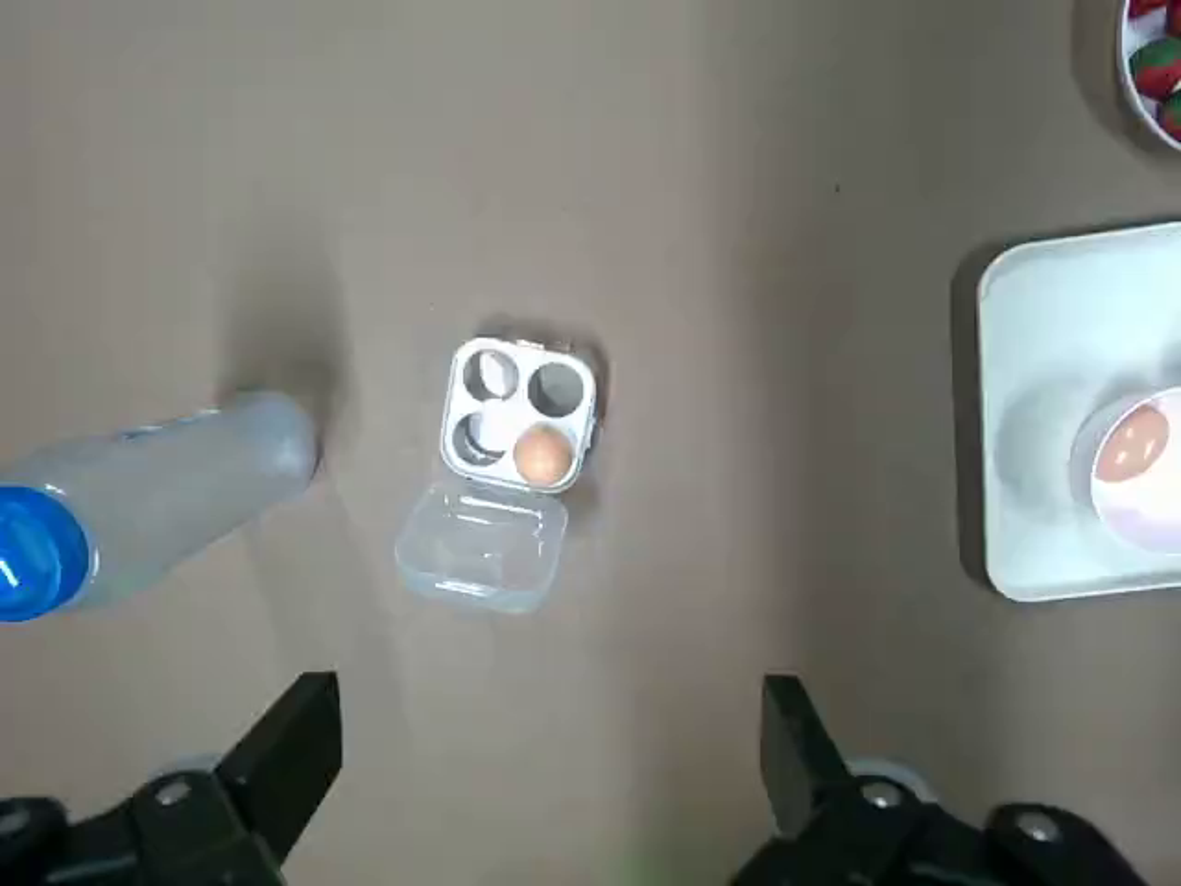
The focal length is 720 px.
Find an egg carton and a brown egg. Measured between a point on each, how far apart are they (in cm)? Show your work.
Egg carton: at (506, 386), depth ~ 52.3 cm
Brown egg: at (543, 453), depth ~ 50.0 cm
Difference in the image plane ~ 5.6 cm
Depth difference = 52.3 - 50.0 = 2.3 cm
Total distance = sqrt(difference in the image plane**2 + depth difference**2) = sqrt(5.6**2 + 2.3**2) = 6.1 cm
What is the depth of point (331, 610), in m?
0.590
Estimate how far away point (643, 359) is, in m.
0.531
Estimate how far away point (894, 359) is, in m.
0.521
